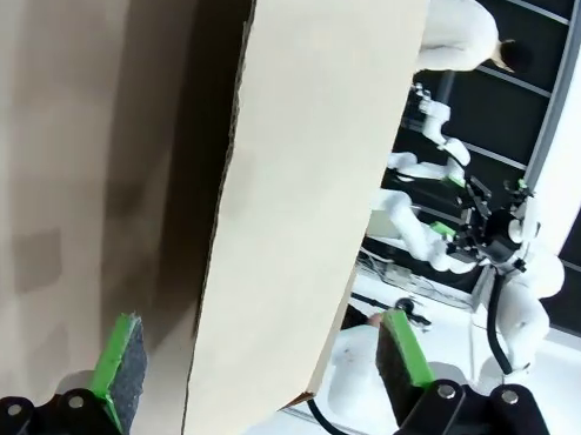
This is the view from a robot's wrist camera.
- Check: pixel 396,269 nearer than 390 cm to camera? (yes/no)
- no
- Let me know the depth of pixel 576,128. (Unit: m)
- Pixel 576,128 lies at roughly 3.743 m from the camera.
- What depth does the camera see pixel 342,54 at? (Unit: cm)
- Along the camera's viewing axis, pixel 342,54 is 16.1 cm out.
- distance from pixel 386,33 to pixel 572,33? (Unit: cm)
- The estimated distance from pixel 572,33 to pixel 386,33 is 478.6 cm.
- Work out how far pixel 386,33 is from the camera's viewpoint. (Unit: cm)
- Pixel 386,33 lies at roughly 18.3 cm from the camera.
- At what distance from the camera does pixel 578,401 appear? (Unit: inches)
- The distance between the lens and pixel 578,401 is 142.2 in.
